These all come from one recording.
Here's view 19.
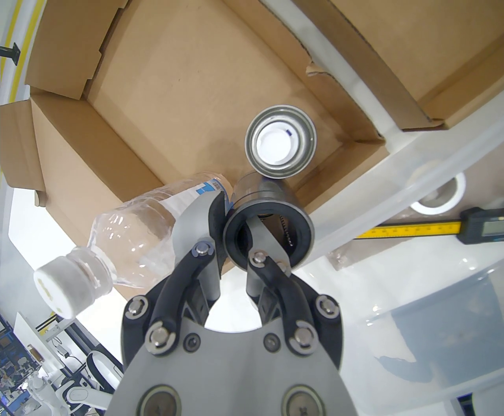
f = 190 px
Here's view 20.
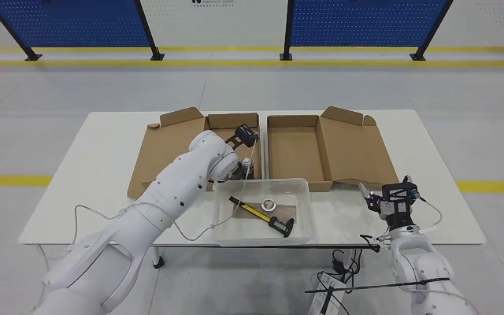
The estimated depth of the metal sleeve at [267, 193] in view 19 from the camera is 11.6 cm.
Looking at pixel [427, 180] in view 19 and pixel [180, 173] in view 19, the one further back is pixel [180, 173] in view 19.
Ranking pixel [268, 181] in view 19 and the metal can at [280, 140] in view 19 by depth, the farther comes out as pixel [268, 181] in view 19.
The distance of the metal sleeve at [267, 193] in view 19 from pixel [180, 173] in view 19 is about 16.7 cm.
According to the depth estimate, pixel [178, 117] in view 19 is 22.3 cm from the camera.
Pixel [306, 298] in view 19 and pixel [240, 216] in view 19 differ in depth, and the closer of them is pixel [306, 298] in view 19.
